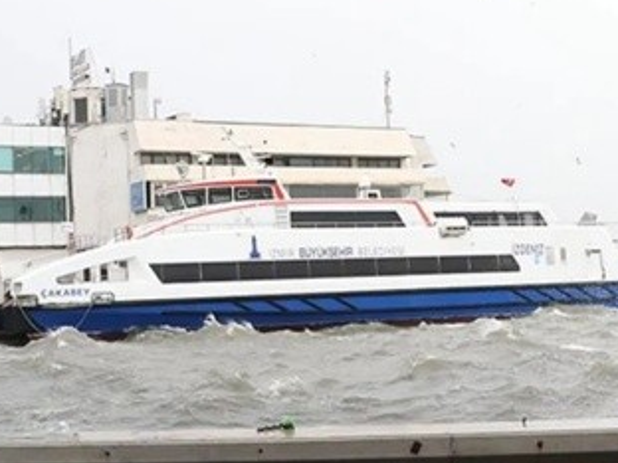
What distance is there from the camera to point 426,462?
7798mm

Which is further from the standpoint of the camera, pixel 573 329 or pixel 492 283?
pixel 492 283

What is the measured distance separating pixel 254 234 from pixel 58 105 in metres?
25.7

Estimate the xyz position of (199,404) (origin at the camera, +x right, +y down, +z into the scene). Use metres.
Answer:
(-1.66, 2.63, 18.21)

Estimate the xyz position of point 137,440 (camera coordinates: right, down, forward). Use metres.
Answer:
(-1.13, 1.39, 7.99)

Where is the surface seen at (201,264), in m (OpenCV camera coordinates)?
(-3.38, 1.04, 38.05)

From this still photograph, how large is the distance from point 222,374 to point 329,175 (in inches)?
1433

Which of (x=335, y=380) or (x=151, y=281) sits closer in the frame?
(x=335, y=380)

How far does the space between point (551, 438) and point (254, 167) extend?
40.8 m

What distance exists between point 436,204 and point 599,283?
23.3 feet

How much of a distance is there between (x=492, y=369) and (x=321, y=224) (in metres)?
18.7

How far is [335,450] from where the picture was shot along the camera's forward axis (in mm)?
7804

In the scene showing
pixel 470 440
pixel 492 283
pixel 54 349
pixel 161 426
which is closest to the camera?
pixel 470 440

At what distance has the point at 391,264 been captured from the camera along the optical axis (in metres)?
40.3

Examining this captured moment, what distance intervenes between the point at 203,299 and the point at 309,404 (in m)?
19.7

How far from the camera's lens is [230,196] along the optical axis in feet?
134

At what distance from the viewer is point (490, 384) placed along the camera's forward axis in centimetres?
1940

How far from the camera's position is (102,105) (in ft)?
195

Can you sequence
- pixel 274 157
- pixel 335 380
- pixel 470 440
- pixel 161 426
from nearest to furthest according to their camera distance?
pixel 470 440 → pixel 161 426 → pixel 335 380 → pixel 274 157

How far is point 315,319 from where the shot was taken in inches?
1516

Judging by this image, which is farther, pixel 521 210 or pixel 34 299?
pixel 521 210

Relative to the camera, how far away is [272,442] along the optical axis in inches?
308

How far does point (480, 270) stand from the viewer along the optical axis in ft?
137
